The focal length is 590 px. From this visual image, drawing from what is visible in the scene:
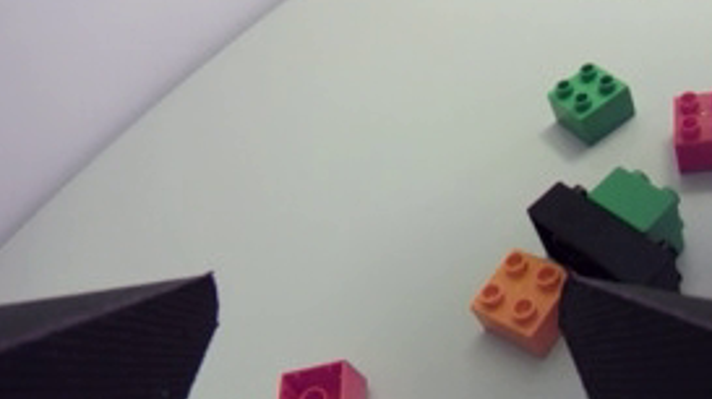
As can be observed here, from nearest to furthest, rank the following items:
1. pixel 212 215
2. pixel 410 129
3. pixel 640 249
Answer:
pixel 640 249, pixel 410 129, pixel 212 215

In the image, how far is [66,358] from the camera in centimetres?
6.6

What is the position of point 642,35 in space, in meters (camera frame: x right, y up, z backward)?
(0.167, 0.093, -0.306)

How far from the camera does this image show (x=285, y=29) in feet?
1.88

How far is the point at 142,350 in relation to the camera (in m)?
0.08

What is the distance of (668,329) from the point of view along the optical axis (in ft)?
0.24

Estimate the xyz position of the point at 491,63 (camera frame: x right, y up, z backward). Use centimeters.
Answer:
(8.6, 8.5, -36.1)

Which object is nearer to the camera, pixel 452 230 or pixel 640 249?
pixel 640 249

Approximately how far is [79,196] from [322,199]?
0.33 meters

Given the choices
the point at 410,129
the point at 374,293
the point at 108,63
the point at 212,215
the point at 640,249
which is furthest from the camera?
the point at 108,63

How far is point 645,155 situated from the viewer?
0.829 feet

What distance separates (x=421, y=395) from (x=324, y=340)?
0.06 metres

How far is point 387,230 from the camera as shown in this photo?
1.011 ft

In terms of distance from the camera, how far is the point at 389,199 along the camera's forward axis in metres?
0.32

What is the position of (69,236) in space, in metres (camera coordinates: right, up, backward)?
(-0.267, -0.039, -0.508)

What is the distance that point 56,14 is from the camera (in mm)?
542

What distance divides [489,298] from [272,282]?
14.2cm

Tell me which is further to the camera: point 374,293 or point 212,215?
point 212,215

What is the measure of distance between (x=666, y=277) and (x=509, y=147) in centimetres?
13.5

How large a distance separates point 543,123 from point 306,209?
14.8 centimetres

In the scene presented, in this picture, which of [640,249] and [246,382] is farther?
[246,382]

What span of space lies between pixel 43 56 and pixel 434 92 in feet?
1.41

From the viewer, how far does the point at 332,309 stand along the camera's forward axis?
29.0cm
